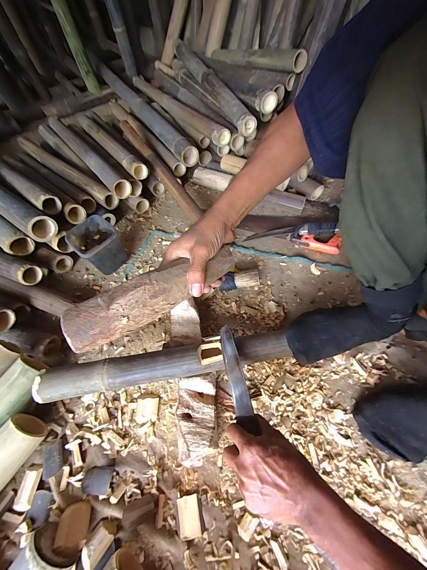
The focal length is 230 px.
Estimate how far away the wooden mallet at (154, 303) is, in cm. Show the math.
Endpoints: (64, 336), (234, 258)
True span: about 26.5 cm
Span in the image = sqrt((234 - 64)^2 + (336 - 258)^2) = 187 px
Distance = focal length * true span / span in the image = 230 * 26.5 / 187 = 32.6 cm
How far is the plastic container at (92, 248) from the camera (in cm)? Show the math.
Endpoints: (79, 224), (119, 268)
True span: about 17.3 cm
Span in the image = sqrt((119 - 79)^2 + (268 - 224)^2) = 59 px
Distance = focal length * true span / span in the image = 230 * 17.3 / 59 = 67.4 cm
